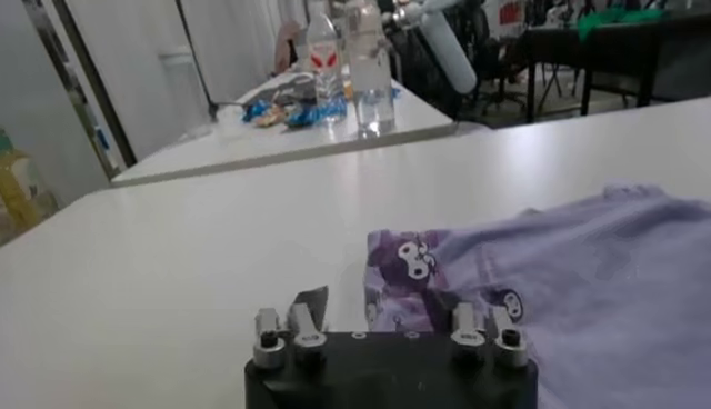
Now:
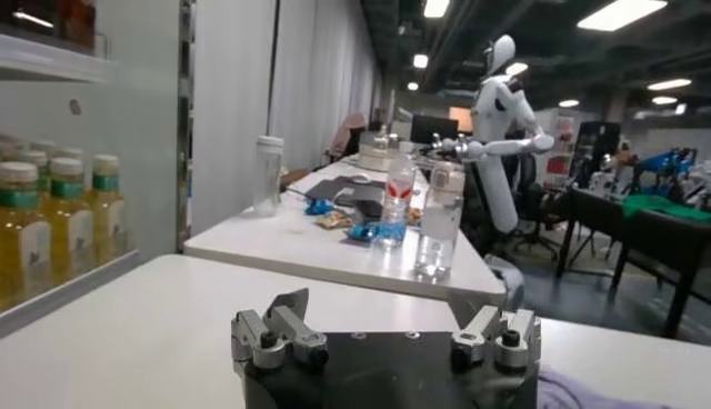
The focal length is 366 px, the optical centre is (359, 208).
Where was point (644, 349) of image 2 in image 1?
[594, 127]
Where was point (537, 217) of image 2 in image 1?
[499, 73]
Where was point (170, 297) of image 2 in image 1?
[100, 226]
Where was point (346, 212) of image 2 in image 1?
[286, 109]
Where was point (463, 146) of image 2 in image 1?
[401, 12]
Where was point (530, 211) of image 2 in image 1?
[490, 69]
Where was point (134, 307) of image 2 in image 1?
[61, 244]
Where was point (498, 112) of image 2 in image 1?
out of view
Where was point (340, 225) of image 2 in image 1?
[279, 119]
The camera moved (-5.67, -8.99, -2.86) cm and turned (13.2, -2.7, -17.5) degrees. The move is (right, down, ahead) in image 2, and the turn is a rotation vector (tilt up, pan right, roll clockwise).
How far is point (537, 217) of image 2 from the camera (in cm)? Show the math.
In image 1: (499, 73)
Lens distortion: small
With the camera's turn undone = (499, 73) rotated by (-13.2, 2.7, 17.5) degrees = (534, 209)
Parallax in y = 209 - 217 = -8 px, too small to triangulate
Estimated depth ~ 355.8 cm
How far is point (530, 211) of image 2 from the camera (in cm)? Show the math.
In image 1: (490, 69)
Lens distortion: small
With the camera's turn undone = (490, 69) rotated by (-13.2, 2.7, 17.5) degrees = (526, 202)
Parallax in y = 202 - 211 = -9 px, too small to triangulate
Estimated depth ~ 353.9 cm
